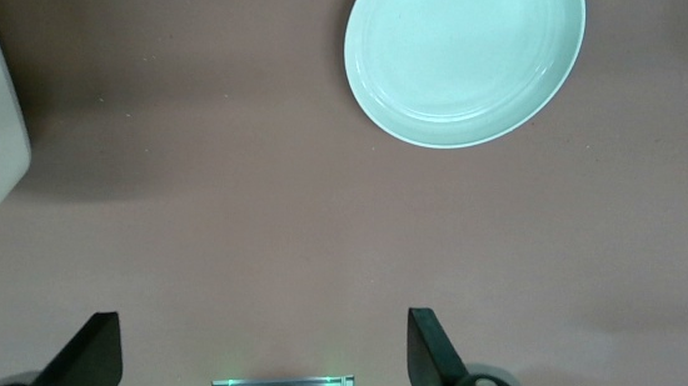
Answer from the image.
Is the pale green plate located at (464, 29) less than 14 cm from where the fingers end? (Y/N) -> N
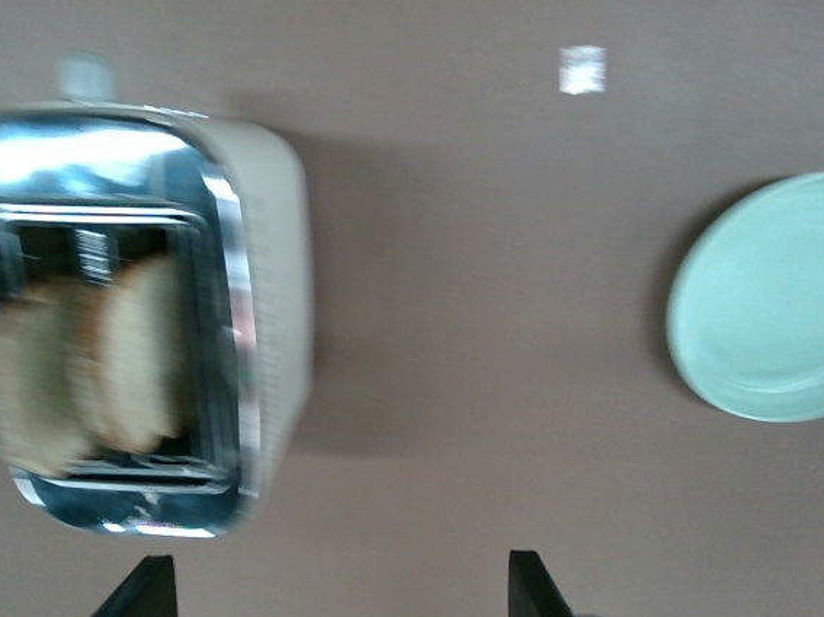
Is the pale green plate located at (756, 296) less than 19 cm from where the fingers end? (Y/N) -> N
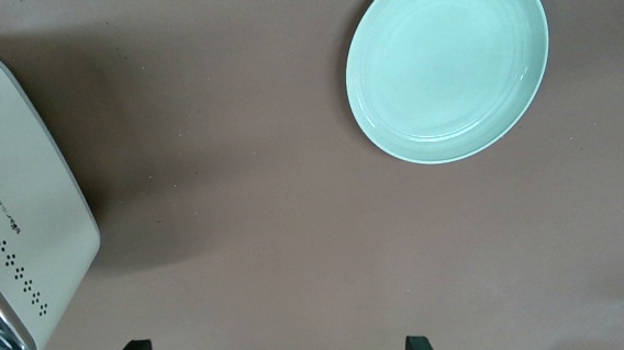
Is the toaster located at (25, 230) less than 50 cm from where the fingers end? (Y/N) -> Y
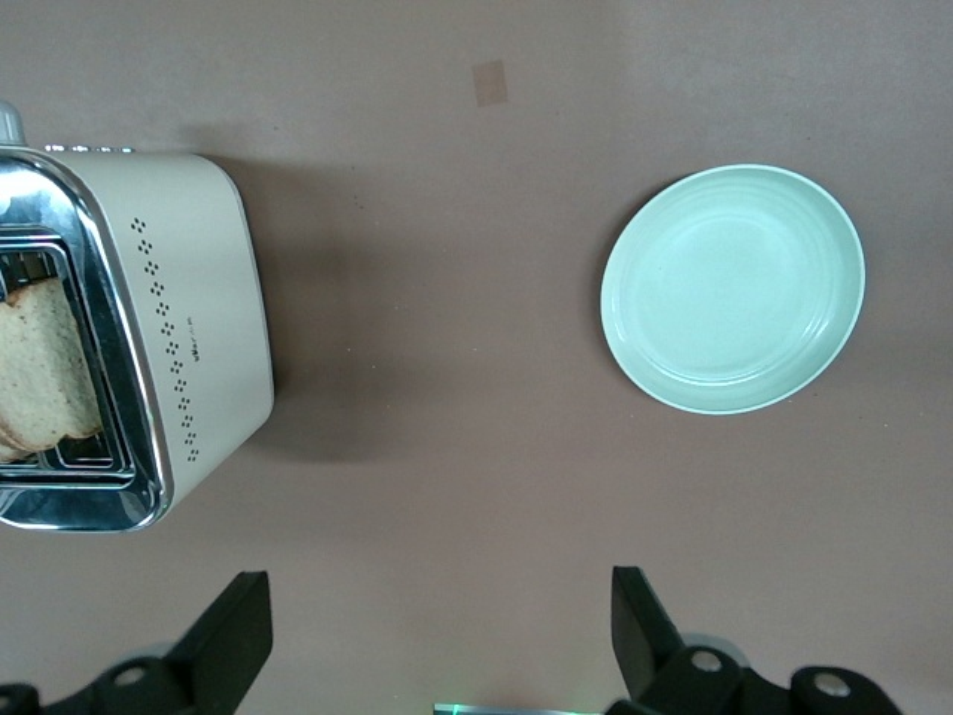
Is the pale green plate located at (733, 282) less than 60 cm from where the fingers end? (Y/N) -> Y
